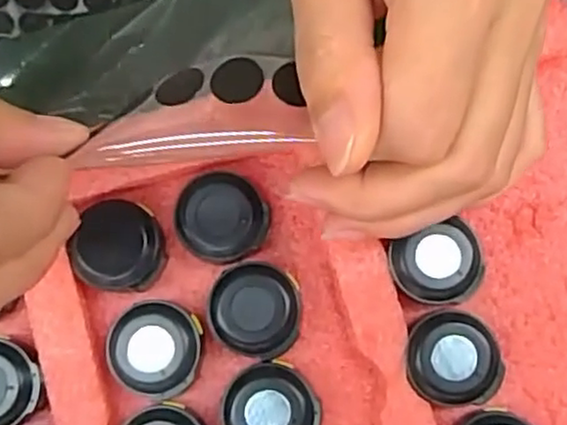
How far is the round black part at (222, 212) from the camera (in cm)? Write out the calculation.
Edges: (174, 218), (270, 218)
Real size: about 3.2 cm
Size in pixels = 270 - 174 = 96 px
Focal length: about 700 px
Depth = focal length * real size / size in pixels = 700 * 3.2 / 96 = 23.3 cm
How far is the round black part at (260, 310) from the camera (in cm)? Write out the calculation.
Edges: (254, 261), (254, 357)
Real size: about 3.1 cm
Size in pixels = 357 - 261 = 96 px
Depth = focal length * real size / size in pixels = 700 * 3.1 / 96 = 22.6 cm
